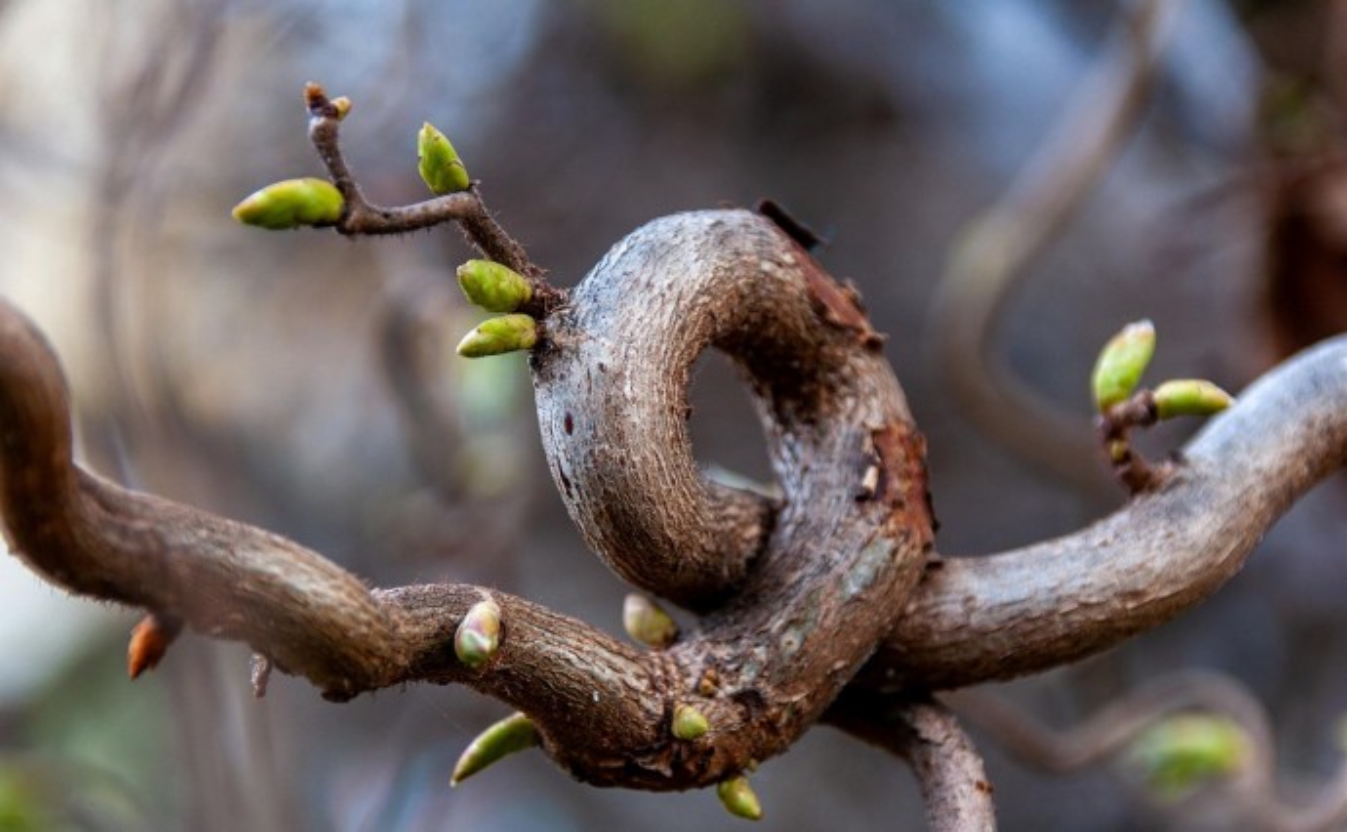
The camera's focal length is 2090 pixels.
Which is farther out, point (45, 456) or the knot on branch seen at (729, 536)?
the knot on branch seen at (729, 536)
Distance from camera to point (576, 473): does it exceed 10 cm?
yes
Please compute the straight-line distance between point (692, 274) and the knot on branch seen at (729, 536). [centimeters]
1.8 cm
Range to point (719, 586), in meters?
0.144 m
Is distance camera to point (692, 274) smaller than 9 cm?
no
